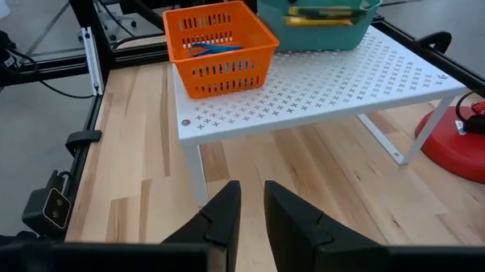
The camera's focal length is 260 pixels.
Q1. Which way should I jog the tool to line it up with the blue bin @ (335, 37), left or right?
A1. Confirmed: right.

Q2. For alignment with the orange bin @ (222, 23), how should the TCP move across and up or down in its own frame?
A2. Go 1.7 centimeters to the left and 8.9 centimeters up.

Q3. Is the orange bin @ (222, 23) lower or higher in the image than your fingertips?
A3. In the image, the orange bin @ (222, 23) appears higher than the fingertips.

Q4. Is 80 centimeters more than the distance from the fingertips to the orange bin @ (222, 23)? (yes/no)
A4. Yes.

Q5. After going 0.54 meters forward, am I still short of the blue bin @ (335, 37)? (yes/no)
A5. No.

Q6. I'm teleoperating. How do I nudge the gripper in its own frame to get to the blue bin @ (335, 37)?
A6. The fingertips will meet the blue bin @ (335, 37) after a gripper-frame move of 13.2 centimeters to the right, 6.9 centimeters up and 27.7 centimeters forward.

